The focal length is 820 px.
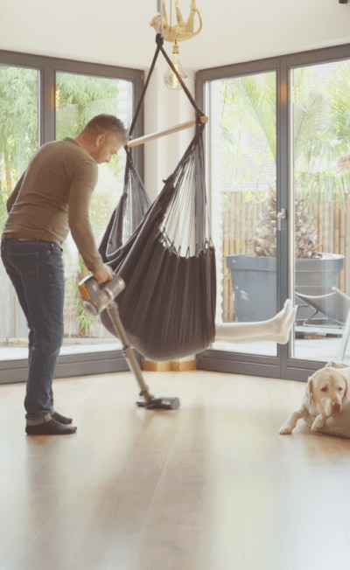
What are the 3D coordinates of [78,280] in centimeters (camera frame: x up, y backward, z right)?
(3, -498, -59)

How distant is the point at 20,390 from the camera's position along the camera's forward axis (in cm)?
441

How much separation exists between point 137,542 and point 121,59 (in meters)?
3.47

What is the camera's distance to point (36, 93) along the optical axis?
4754 millimetres

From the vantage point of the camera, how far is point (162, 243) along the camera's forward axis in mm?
3609

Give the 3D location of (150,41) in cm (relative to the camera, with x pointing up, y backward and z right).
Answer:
(146, -490, -14)

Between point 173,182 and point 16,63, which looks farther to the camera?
point 16,63

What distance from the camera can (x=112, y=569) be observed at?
186cm

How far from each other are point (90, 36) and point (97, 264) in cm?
212

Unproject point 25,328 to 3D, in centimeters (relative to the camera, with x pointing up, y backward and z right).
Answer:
(-25, -479, -87)

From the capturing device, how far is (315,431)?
11.0 feet

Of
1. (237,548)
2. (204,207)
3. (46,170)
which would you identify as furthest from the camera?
(204,207)

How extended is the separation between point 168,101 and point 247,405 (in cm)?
205

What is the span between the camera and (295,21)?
180 inches

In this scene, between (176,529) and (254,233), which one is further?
(254,233)

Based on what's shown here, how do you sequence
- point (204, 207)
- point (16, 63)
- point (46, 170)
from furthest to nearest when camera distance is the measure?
1. point (16, 63)
2. point (204, 207)
3. point (46, 170)

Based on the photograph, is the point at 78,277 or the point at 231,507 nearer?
the point at 231,507

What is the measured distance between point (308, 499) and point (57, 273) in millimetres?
1365

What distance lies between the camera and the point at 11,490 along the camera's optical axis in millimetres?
2512

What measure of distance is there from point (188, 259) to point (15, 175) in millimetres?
1570

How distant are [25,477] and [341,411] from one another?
4.27 ft

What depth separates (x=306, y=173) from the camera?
4.70m

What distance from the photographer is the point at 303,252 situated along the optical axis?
4.75 m
